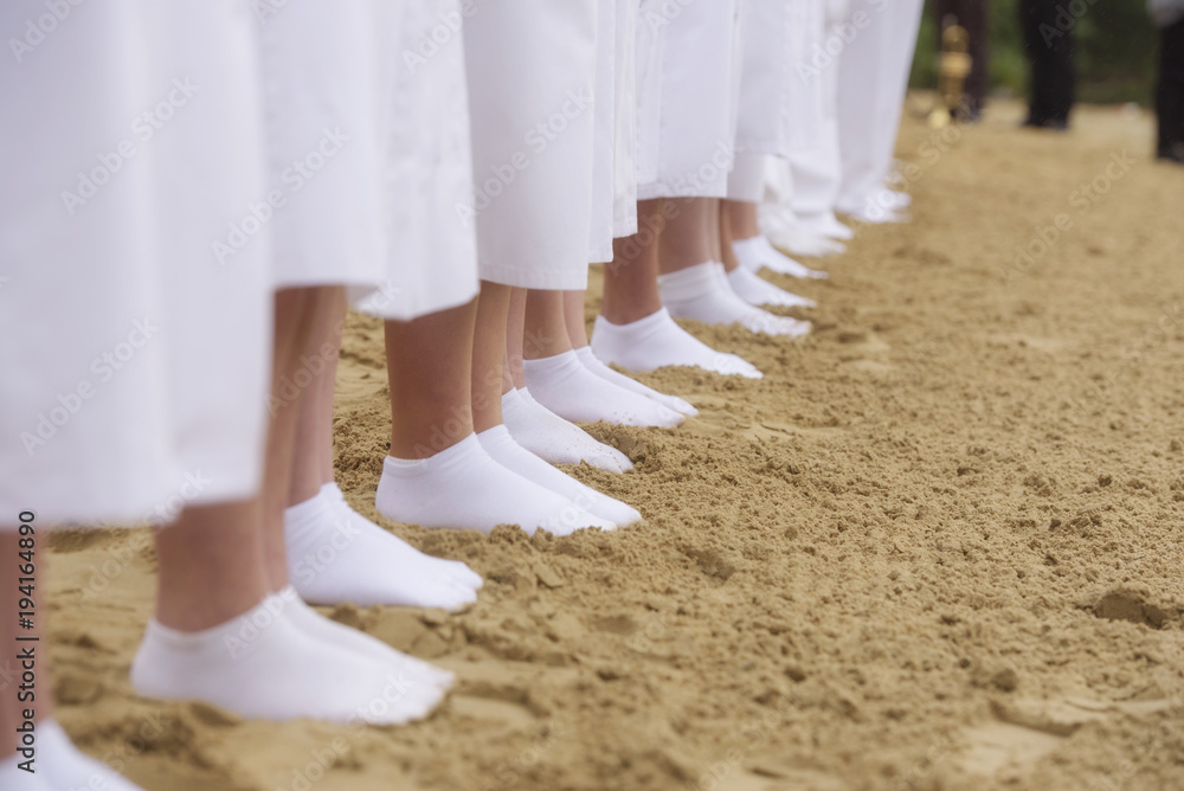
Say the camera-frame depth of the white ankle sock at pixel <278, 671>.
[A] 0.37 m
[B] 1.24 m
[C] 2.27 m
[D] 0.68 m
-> B
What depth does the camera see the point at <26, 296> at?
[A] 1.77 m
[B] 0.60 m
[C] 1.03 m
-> C
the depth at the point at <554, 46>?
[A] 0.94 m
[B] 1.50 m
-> B
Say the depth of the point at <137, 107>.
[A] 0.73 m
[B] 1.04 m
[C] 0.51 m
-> B
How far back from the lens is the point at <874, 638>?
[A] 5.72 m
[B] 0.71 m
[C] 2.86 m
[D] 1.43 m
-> D
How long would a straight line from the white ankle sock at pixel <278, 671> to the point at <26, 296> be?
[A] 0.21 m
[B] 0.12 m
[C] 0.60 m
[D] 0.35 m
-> D
